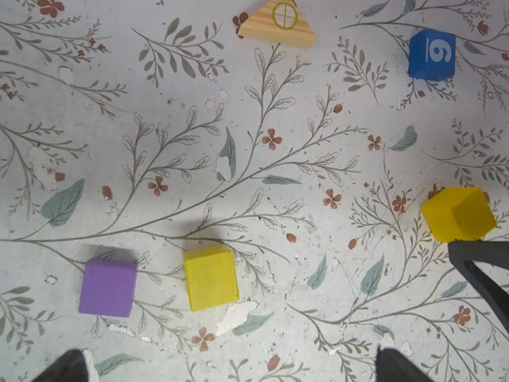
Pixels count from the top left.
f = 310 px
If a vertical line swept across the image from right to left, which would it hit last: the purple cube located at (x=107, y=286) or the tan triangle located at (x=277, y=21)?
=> the purple cube
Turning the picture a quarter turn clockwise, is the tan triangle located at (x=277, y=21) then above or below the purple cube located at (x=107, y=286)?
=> below
